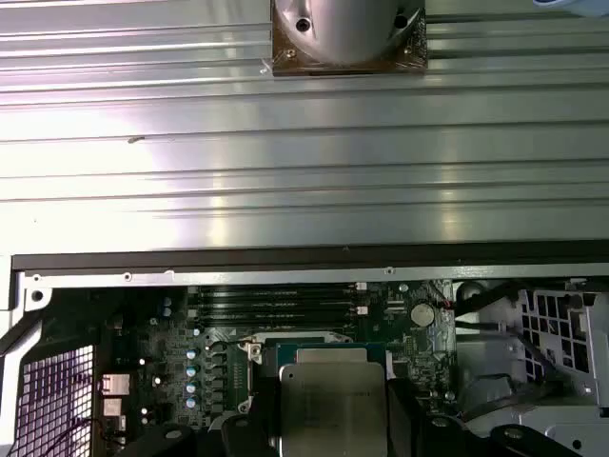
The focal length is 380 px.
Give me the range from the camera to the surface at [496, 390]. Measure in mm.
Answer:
339 mm.
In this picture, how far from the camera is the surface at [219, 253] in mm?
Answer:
198 mm.
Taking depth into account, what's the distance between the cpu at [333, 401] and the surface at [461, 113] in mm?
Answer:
336 mm.
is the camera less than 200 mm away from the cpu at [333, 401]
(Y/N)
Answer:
Y.
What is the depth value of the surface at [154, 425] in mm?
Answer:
325 mm.
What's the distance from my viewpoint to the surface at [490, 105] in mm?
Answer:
382 mm.
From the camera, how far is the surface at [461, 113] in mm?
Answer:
382 mm.
